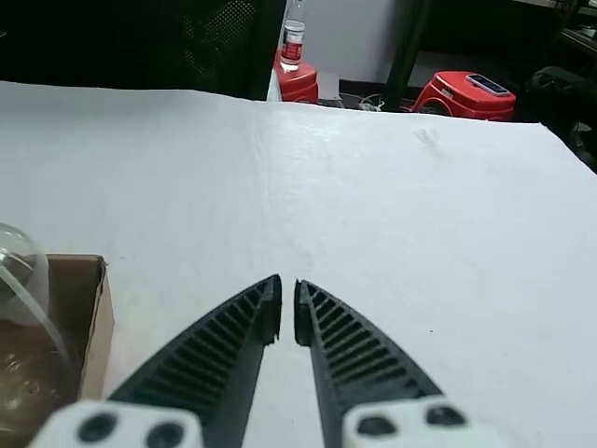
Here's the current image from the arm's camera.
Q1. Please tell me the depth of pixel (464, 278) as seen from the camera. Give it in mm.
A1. 298 mm.

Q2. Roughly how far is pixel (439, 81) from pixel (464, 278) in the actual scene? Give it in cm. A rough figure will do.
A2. 126 cm.

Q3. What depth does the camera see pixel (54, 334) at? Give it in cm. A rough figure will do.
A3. 15 cm.

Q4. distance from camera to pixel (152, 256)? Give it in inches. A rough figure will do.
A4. 10 in.

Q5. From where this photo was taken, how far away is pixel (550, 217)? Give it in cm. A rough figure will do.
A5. 37 cm.

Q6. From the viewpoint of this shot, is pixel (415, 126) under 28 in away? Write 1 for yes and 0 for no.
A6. 1

